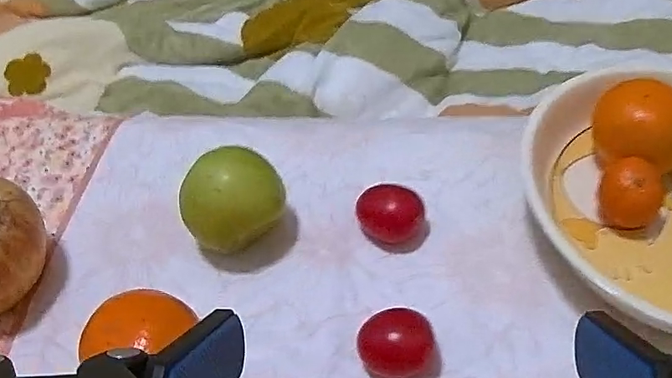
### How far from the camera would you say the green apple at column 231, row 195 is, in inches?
11.4 in

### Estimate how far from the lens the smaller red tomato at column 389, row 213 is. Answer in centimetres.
31.1 cm

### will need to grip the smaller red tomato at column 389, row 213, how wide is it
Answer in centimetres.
3.4 cm

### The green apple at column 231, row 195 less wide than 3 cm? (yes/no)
no

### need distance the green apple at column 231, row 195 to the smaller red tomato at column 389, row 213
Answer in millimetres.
78 mm

